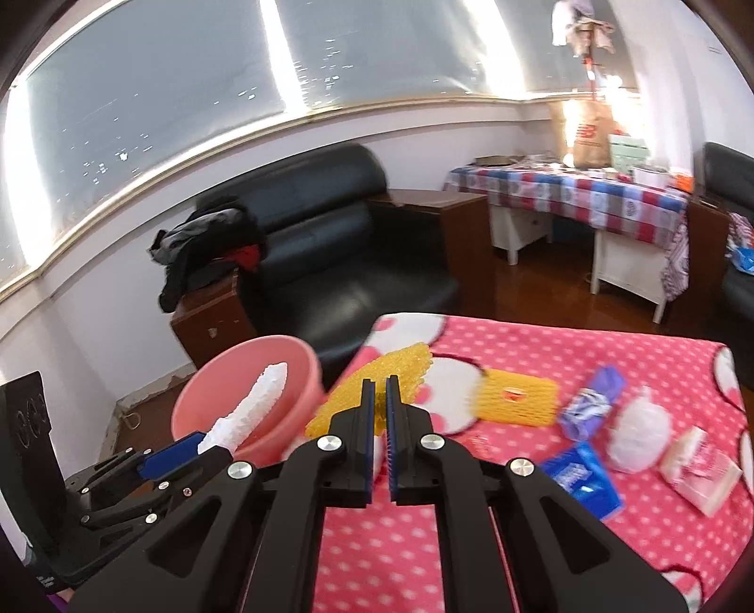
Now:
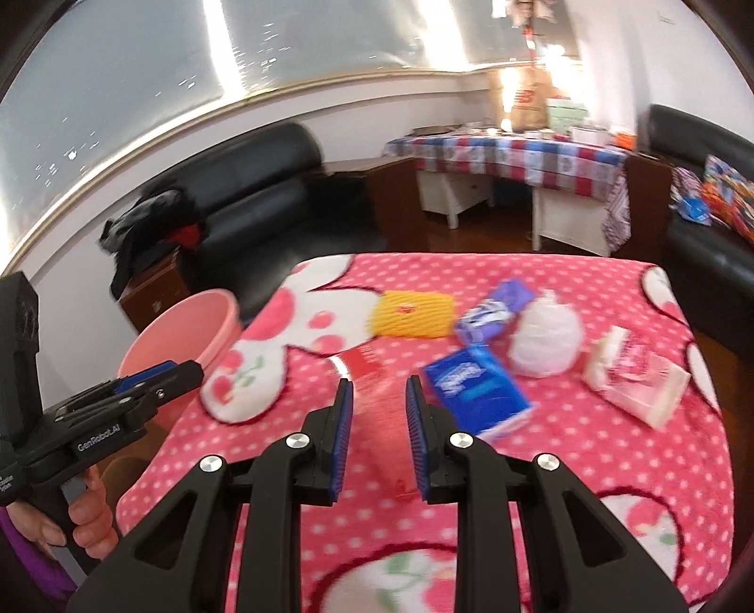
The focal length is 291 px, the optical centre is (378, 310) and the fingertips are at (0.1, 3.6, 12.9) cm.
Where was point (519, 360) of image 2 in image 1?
[616, 458]
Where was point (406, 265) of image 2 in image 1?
[504, 337]
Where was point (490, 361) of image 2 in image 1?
[594, 462]
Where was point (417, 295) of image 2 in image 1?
[522, 378]
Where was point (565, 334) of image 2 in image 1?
[658, 438]
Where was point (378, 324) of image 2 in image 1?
[484, 409]
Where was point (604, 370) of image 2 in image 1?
[680, 467]
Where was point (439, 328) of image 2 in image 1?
[544, 418]
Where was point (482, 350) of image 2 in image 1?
[587, 448]
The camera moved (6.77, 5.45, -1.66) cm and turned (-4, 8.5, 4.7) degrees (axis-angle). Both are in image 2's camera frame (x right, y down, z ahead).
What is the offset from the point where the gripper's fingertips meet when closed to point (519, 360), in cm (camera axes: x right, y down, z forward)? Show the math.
Match in image 1: (616, 458)
Lens distortion: too large to triangulate
Depth ~ 20.2 cm
Right of the camera ~ 10.8 cm
Down from the camera ~ 3.8 cm
From the fingertips = (right, down, depth) - fingertips = (10.8, 3.8, 20.2) - (0.1, 3.6, 12.9) = (10.7, 0.2, 7.3) cm
Is that point where the fingertips would close? no
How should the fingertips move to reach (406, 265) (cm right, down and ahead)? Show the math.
Match in image 1: (504, 337)
Lens distortion: too large to triangulate
Depth ~ 36.2 cm
Right of the camera = (x - centre x) * depth / focal length = (406 - 378) * 36.2 / 291 = 3.5 cm
Down from the camera = (y - centre y) * depth / focal length = (265 - 310) * 36.2 / 291 = -5.6 cm
From the fingertips = (right, down, depth) - fingertips = (3.5, -5.6, 36.2) - (0.1, 3.6, 12.9) = (3.4, -9.2, 23.3) cm
Is that point where the fingertips would close? no
